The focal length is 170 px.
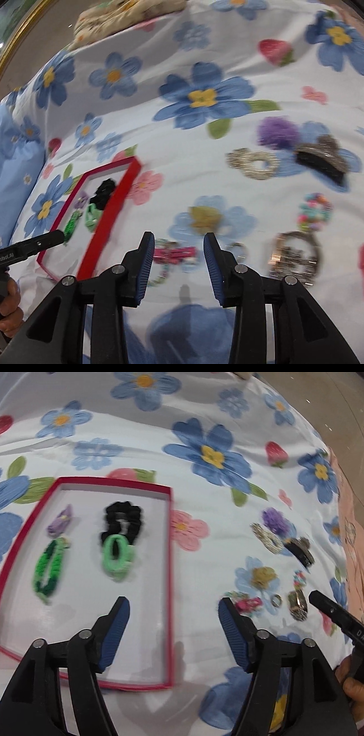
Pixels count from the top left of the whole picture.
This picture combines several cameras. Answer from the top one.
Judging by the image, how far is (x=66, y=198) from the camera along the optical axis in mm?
418

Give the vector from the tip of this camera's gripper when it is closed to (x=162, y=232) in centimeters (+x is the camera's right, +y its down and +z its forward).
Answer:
(-2.5, 2.6, 10.7)

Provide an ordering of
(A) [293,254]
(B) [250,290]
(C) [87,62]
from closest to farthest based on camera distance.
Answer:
(B) [250,290] → (A) [293,254] → (C) [87,62]

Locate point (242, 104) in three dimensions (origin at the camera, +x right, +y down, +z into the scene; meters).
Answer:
(0.146, -0.188, 0.371)

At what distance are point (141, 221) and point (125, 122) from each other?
0.369 meters

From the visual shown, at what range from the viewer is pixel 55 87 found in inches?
17.57

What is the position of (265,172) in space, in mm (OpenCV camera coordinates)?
(121, -16, 230)

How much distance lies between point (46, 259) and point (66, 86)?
0.570m

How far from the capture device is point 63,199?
1.391 feet

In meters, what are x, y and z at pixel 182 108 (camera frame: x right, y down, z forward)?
(0.002, -0.203, 0.446)

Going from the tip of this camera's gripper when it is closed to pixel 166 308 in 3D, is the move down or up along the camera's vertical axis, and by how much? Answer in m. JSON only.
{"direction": "down", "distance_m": 0.093}

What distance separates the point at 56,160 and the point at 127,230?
23.04 inches

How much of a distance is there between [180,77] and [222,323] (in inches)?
21.99

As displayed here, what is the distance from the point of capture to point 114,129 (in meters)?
0.511

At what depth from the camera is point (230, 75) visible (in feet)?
1.398

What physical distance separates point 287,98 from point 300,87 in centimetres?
7.6

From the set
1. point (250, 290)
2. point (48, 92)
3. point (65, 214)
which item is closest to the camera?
point (250, 290)

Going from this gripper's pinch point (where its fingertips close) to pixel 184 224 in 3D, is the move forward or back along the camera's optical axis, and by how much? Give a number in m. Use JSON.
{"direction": "forward", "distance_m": 0.103}

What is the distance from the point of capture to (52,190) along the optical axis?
489mm

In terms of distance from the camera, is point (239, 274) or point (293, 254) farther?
point (293, 254)

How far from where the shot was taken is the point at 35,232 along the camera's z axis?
15.10 inches

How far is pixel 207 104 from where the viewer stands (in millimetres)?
420

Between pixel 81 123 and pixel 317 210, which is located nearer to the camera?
pixel 317 210

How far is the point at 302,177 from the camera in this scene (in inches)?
7.75

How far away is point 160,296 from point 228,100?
44.2 centimetres

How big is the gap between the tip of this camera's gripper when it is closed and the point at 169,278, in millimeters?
92
